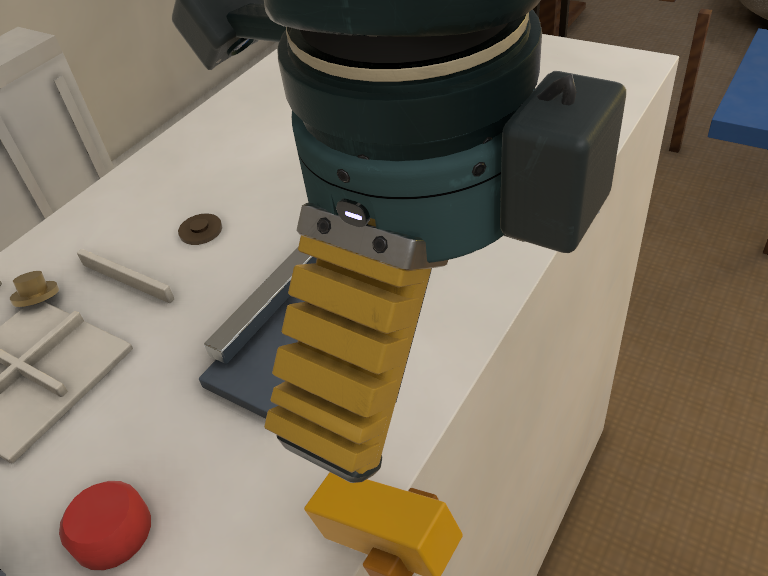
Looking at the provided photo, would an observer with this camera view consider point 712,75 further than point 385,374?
Yes

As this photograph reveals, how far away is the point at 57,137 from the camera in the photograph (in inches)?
64.49

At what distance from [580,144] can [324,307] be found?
84mm

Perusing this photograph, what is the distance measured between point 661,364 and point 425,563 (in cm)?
141.0

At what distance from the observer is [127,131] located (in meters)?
2.318

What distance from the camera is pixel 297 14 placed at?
0.523 feet

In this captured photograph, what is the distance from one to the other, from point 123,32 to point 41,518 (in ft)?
6.495

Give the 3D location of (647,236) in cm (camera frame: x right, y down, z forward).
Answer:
(73.8, -14.4, 198.6)

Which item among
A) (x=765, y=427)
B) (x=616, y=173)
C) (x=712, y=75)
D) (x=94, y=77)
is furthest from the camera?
(x=712, y=75)

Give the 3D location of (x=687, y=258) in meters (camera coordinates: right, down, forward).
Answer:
(0.817, -0.079, 1.909)

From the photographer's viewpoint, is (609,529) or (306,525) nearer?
(306,525)

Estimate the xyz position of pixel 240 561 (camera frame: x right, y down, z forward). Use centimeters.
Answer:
(-10.3, 19.5, 50.7)

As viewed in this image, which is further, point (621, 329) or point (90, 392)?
point (621, 329)

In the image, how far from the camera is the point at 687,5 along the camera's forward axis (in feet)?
9.684

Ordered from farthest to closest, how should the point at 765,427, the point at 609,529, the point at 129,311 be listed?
the point at 765,427
the point at 609,529
the point at 129,311

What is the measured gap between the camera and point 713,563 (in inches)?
52.51

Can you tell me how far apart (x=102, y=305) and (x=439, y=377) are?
0.352m

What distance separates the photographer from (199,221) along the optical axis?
2.557 ft

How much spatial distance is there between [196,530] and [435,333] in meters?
0.259

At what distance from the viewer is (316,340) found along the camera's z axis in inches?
8.16

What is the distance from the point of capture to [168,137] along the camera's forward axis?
92.9 centimetres

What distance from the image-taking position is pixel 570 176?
6.70 inches

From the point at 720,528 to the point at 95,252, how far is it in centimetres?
125.0
